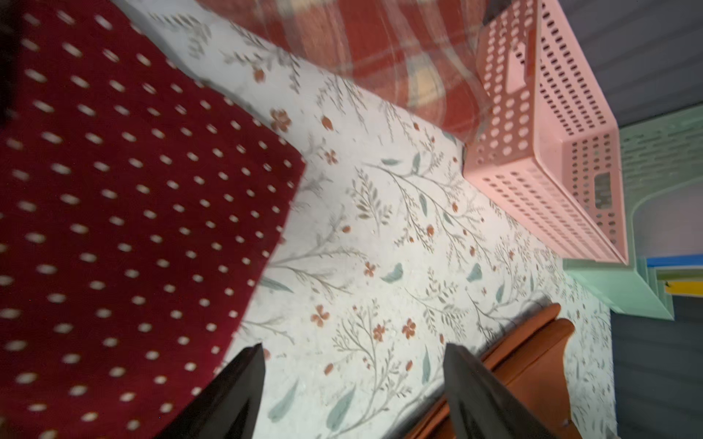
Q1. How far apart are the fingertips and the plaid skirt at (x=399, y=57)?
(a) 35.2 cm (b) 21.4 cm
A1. b

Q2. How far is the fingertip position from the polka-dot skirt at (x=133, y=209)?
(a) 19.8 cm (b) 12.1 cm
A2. b

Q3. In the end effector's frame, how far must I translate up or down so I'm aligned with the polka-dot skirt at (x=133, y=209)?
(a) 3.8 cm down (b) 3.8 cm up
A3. b

